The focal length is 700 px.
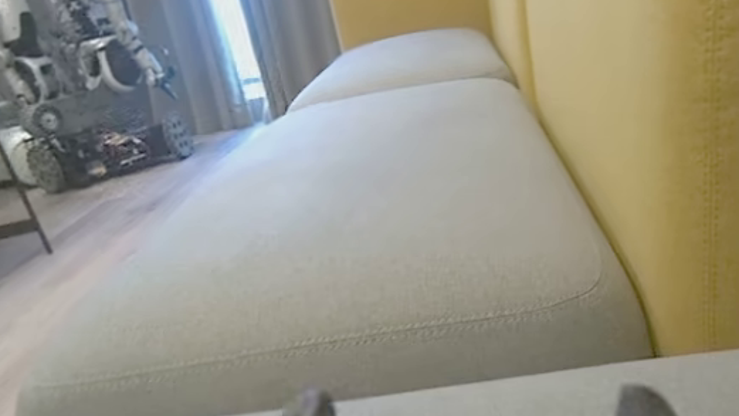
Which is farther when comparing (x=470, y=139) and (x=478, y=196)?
(x=470, y=139)

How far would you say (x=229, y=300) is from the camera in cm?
64.5

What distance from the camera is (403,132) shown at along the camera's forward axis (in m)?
1.128

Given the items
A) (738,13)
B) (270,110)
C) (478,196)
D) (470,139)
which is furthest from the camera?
(270,110)

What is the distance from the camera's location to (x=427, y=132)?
109.8 cm

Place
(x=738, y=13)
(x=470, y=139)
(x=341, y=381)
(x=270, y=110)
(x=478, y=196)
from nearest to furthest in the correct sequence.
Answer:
(x=738, y=13), (x=341, y=381), (x=478, y=196), (x=470, y=139), (x=270, y=110)

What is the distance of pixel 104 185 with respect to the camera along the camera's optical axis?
129.87 inches

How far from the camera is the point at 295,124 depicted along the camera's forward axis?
141.3 centimetres

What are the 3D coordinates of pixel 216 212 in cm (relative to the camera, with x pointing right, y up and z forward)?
(-18.5, -0.8, 90.6)

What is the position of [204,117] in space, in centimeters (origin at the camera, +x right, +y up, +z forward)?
(-85.2, 45.6, 400.5)

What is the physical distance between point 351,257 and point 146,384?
207mm

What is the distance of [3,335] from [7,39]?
233.1 centimetres

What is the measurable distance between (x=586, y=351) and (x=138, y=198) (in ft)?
8.419

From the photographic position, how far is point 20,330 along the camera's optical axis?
178.3 centimetres

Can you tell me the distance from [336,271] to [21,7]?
11.744 ft

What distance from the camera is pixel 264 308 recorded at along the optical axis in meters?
0.619

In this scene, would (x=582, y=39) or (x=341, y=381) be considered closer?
(x=341, y=381)

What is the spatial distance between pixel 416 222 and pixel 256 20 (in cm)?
332.5

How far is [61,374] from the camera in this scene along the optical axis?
2.050 feet

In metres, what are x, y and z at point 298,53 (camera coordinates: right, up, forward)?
(-0.346, 0.770, 3.891)

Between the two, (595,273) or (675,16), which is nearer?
(675,16)

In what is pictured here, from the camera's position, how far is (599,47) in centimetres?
70.0

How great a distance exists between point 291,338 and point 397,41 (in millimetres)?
2141
